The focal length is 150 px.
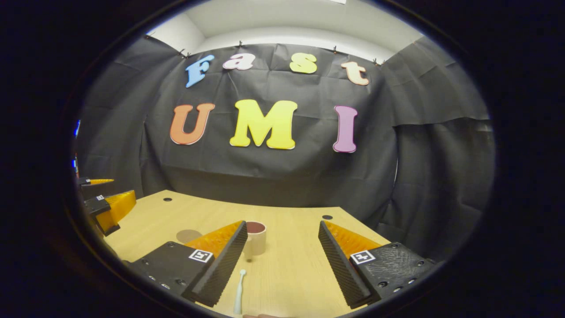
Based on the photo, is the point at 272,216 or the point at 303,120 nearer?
the point at 272,216

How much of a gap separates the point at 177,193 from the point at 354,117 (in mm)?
1228

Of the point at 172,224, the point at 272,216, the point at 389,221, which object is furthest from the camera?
the point at 389,221

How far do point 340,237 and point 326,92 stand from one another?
92.4cm

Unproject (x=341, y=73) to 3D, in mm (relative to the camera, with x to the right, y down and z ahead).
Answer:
(429, -759, 793)

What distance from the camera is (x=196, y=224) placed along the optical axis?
42.1cm

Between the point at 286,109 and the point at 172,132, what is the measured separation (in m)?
0.741

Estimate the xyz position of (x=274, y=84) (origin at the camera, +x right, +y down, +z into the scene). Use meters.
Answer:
(-0.063, -0.563, 0.757)

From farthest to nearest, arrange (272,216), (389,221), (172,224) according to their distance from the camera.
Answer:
(389,221), (272,216), (172,224)

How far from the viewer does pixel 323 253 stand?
0.342m

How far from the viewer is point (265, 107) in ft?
2.458

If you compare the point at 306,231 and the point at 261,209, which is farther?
the point at 261,209

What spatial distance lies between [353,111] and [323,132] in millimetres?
273

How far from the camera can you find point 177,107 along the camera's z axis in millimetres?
670

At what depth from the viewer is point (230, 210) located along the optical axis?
62.5 centimetres

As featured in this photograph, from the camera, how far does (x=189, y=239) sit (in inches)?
12.38

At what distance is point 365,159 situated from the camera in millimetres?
767

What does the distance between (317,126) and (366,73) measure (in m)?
0.767

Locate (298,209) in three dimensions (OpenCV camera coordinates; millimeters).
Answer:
(78, 287, 730)

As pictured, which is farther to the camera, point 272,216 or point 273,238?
point 272,216

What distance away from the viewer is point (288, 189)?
0.758 m

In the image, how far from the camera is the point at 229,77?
72.0 cm

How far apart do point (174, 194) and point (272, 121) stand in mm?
776
